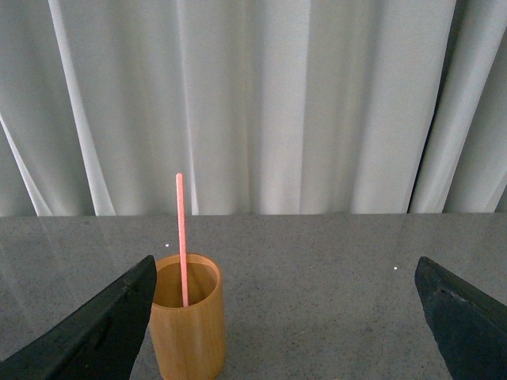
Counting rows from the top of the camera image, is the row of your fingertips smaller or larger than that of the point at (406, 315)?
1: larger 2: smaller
2
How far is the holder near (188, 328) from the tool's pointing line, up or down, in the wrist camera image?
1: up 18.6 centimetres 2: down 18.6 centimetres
2
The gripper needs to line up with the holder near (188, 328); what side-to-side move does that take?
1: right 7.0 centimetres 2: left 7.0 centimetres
2
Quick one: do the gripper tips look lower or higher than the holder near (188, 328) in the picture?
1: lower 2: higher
2
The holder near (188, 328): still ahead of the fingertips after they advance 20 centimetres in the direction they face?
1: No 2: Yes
1
